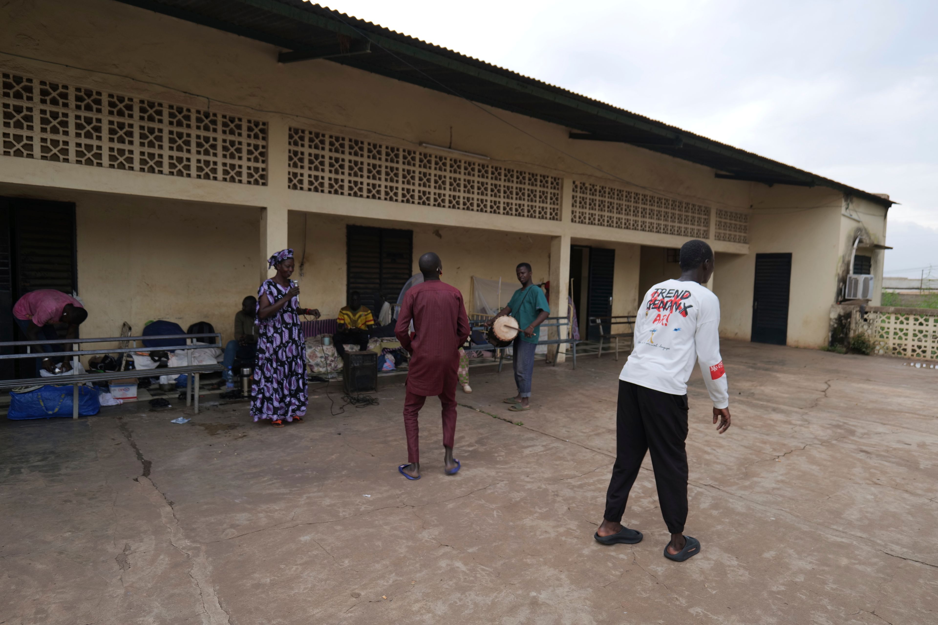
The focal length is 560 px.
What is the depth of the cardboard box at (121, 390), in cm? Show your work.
Endpoints: (109, 387), (137, 387)
Physical size: about 31.2 cm
Size in the image = 137 - 109 = 28 px
Depth = focal length * physical size / size in the image = 560 * 31.2 / 28 = 624.0 cm
